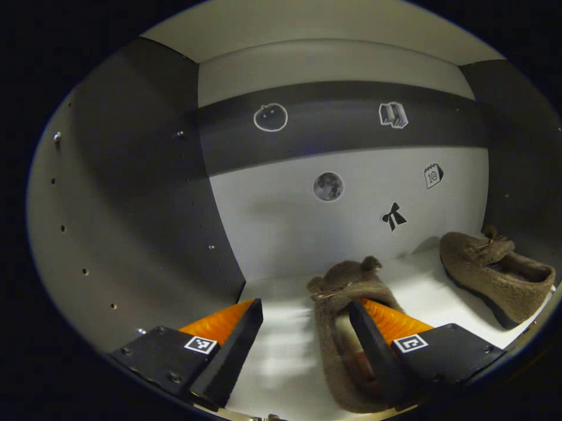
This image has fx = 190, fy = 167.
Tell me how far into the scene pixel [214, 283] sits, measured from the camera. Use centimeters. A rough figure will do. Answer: 21cm
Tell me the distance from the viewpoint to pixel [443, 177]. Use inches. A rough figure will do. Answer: 8in
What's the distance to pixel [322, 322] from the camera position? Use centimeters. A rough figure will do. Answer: 14cm
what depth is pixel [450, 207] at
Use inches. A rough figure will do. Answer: 9in
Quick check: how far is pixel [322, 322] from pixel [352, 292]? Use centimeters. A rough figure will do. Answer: 4cm
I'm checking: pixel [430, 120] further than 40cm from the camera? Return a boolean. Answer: false
